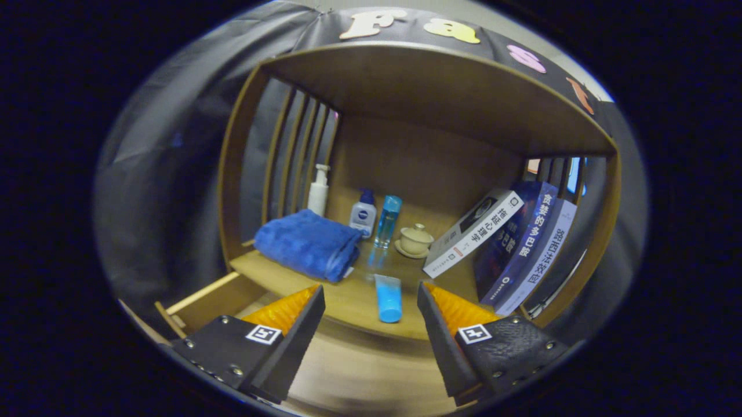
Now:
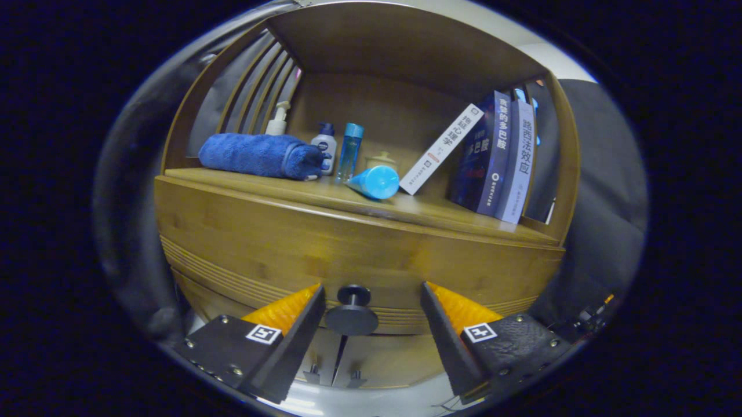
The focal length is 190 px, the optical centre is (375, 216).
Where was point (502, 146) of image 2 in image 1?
[524, 253]
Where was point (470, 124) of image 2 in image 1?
[504, 218]
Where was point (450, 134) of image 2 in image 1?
[480, 230]
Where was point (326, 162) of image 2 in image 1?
[365, 231]
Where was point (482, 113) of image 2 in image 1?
[521, 204]
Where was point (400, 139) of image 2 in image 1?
[439, 202]
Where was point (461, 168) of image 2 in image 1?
[490, 245]
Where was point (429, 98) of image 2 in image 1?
[475, 153]
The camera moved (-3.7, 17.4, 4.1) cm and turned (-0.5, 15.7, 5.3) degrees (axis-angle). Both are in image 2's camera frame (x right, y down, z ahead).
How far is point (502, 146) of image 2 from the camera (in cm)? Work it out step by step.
Match in image 1: (524, 253)
Lens distortion: too large to triangulate
Depth by eye ~ 23.9 cm
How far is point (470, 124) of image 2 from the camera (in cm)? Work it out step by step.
Match in image 1: (504, 218)
Lens distortion: too large to triangulate
Depth by eye ~ 28.0 cm
